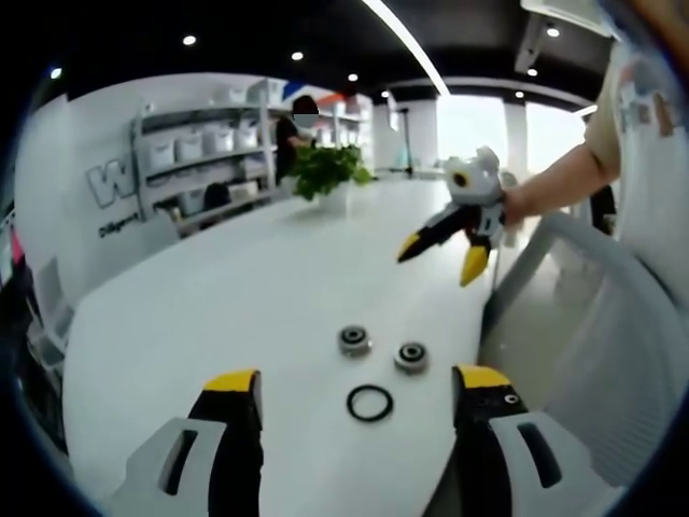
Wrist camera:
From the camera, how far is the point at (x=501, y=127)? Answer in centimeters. 359.9 cm
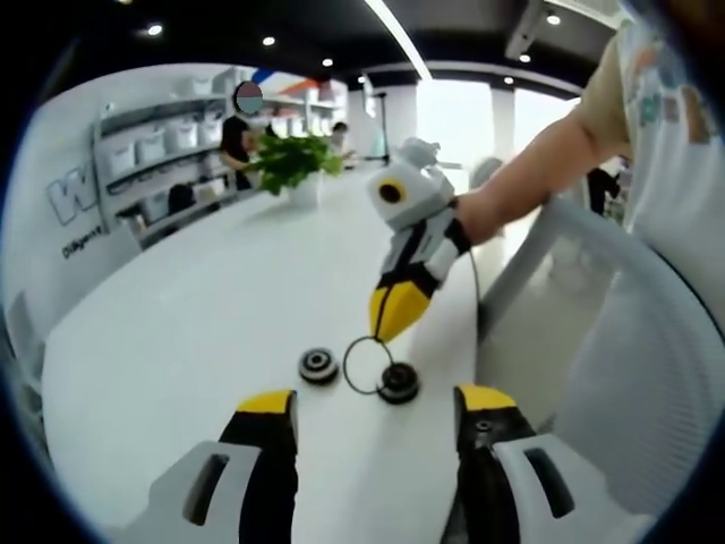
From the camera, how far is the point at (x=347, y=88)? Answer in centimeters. 407.2 cm
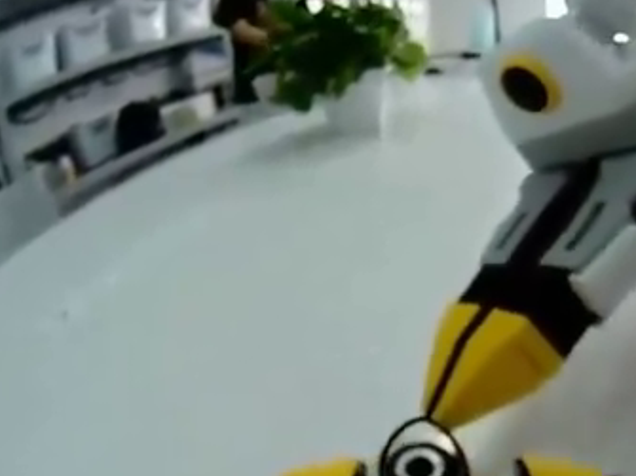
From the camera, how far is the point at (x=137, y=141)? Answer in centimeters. 207.1 cm
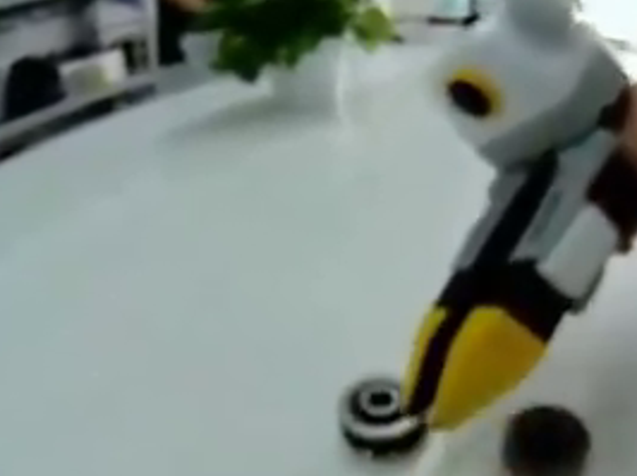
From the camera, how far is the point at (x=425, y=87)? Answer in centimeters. 102.4 cm
